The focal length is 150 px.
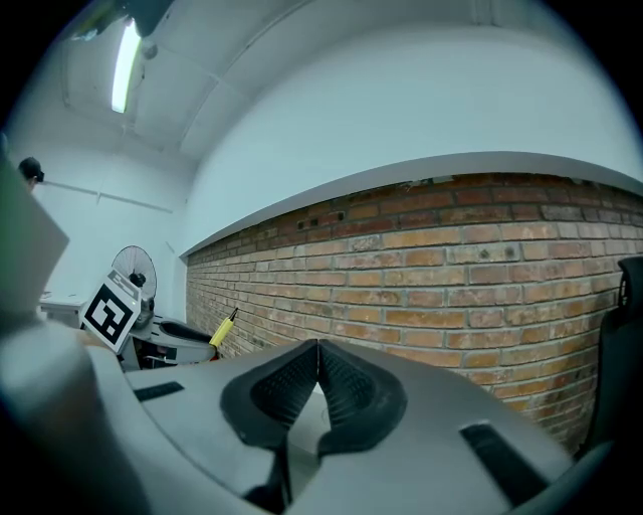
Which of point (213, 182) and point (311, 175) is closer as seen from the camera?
point (311, 175)

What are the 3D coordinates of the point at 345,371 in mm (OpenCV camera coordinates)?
(13, 63, 74)

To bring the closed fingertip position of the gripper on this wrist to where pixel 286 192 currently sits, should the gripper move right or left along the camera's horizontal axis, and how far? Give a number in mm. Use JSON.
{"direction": "left", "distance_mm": 120}

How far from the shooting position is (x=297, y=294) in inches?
23.82

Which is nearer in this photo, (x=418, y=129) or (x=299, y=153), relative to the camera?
(x=418, y=129)

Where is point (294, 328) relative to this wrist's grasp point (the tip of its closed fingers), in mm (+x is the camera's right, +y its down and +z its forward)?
(-107, 235, 486)

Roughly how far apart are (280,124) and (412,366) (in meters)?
0.979

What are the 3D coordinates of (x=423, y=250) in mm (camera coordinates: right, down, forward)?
(287, -23, 385)

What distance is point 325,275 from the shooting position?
1.801 ft

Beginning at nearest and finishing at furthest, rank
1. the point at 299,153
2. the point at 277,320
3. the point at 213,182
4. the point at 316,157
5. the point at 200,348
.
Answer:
the point at 200,348
the point at 316,157
the point at 299,153
the point at 277,320
the point at 213,182

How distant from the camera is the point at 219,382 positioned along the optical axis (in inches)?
1.80

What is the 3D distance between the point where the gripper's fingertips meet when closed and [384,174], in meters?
0.424

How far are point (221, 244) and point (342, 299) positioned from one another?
3.524ft

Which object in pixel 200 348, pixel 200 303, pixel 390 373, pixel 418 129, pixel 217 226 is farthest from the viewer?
pixel 200 303

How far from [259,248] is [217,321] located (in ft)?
2.474

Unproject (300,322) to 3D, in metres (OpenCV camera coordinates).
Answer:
(-0.086, 0.254, 0.579)

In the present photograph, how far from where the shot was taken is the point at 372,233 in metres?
0.475

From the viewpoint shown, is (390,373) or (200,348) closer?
(390,373)

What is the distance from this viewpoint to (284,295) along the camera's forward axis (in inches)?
25.31

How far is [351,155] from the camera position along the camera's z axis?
0.387 meters

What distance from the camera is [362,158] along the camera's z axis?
1.205ft

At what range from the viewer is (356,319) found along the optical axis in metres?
0.466

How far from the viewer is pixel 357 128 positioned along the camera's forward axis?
384 millimetres

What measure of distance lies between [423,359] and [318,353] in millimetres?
435

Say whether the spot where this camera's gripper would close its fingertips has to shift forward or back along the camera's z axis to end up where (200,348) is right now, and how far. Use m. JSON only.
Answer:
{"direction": "forward", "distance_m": 0.061}

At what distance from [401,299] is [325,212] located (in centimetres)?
41.1

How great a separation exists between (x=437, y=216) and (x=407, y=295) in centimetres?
24.4
